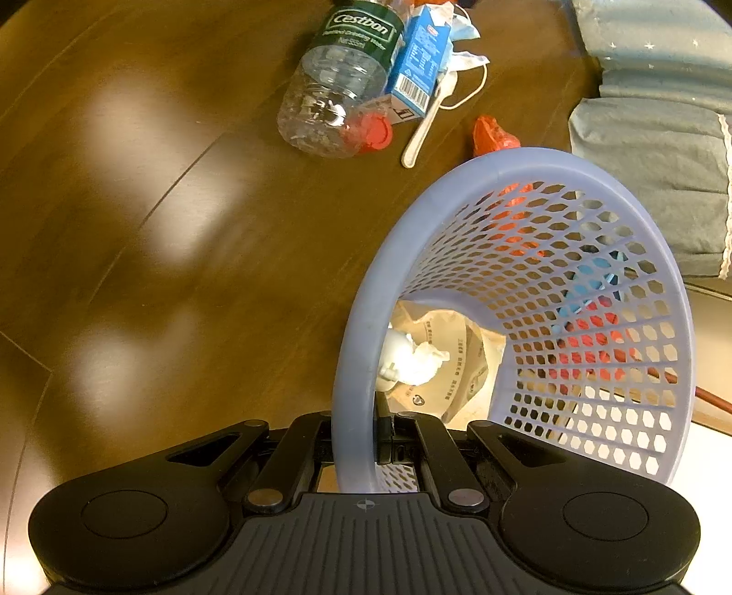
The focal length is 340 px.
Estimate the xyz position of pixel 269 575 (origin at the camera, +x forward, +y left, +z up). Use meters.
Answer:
(0.035, 0.013, -0.037)

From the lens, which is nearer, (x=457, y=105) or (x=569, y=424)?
(x=569, y=424)

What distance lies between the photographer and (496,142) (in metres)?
0.280

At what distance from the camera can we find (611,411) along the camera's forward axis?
17.9 cm

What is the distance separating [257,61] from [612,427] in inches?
13.84

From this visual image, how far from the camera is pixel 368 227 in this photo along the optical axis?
24.2cm

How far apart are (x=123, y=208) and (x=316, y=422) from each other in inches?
6.49

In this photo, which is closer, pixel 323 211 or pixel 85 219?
pixel 85 219

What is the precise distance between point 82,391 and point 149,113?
17.4cm

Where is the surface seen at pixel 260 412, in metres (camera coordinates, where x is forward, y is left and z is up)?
(0.220, 0.072, -0.070)

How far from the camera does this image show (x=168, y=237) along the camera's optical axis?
0.548 feet

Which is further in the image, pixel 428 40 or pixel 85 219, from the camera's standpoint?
pixel 428 40

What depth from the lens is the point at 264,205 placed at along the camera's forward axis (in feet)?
0.644

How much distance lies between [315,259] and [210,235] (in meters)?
0.074

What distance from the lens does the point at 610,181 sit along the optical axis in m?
0.108

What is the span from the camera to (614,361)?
182mm

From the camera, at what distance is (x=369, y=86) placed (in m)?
0.180

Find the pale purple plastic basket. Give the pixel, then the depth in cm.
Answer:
(594, 320), 18.8 cm
